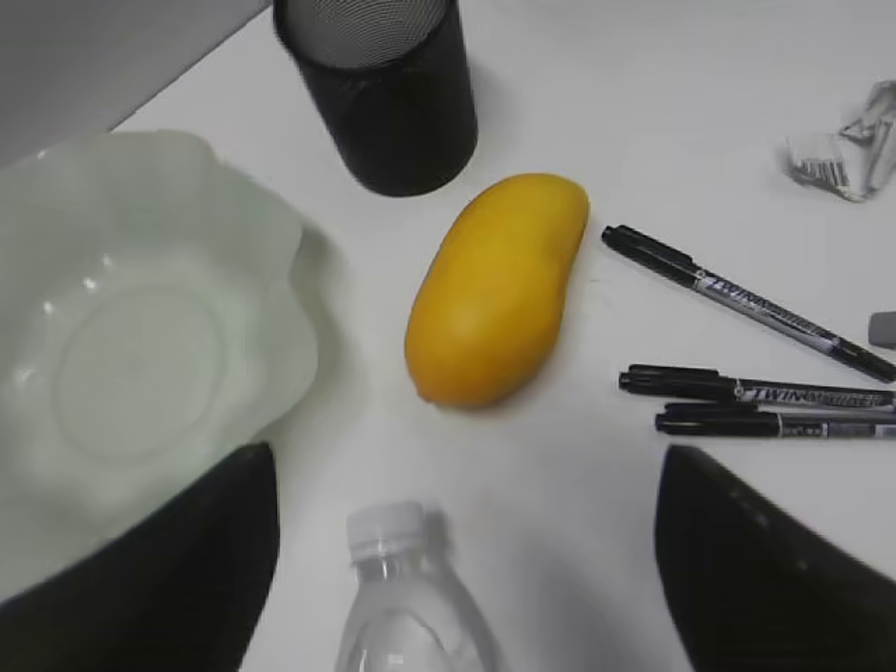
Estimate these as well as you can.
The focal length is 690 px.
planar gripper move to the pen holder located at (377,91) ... Left by 34 mm, up by 58 mm.
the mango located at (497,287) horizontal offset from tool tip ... Right by 17 mm.
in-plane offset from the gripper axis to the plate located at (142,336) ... Left by 164 mm, down by 66 mm.
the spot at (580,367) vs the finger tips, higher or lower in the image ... Higher.
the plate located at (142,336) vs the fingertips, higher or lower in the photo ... Higher.
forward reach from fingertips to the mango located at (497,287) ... 169 mm.
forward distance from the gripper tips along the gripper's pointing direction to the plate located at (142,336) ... 233 mm.
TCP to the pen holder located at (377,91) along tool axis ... 206 mm.
